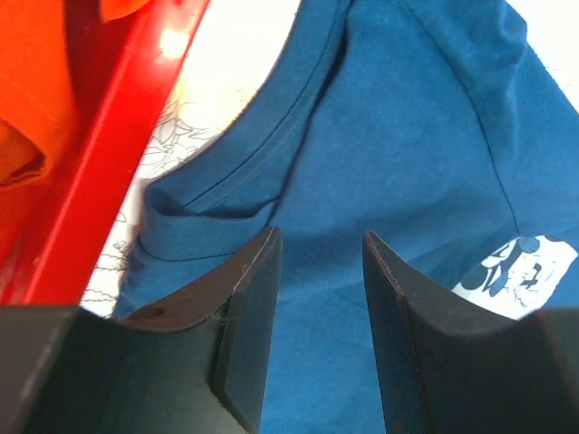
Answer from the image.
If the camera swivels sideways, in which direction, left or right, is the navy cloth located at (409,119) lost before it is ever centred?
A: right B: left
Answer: B
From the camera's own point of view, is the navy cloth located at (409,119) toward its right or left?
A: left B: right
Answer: B
